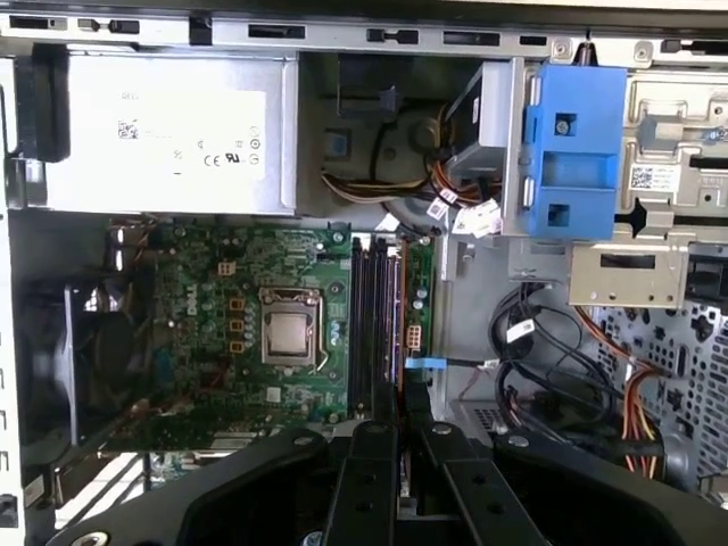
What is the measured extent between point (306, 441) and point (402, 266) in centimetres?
26.3

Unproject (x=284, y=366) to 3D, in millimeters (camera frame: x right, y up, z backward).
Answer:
(-68, -76, -386)

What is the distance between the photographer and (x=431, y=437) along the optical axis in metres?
0.115

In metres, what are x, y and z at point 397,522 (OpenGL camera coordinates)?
(0.006, -0.046, -0.083)

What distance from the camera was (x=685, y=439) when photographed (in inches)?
11.17

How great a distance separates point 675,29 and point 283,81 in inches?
7.36

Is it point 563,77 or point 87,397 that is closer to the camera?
point 563,77

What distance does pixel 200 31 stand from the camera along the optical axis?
212 mm

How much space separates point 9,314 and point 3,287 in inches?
0.55

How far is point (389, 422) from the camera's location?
0.409 ft

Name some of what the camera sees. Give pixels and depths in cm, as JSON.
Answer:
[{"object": "ram", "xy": [396, 307], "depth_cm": 36.7}, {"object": "green motherboard", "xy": [216, 284], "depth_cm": 38.0}]

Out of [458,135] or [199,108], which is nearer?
[199,108]

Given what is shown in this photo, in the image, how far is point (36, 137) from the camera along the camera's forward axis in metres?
0.215

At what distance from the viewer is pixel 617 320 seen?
14.29 inches

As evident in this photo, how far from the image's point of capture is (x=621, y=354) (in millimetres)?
339

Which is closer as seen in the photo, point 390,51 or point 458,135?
point 390,51

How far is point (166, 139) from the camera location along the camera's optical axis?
0.226 m

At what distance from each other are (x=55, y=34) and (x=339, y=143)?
20.6 cm
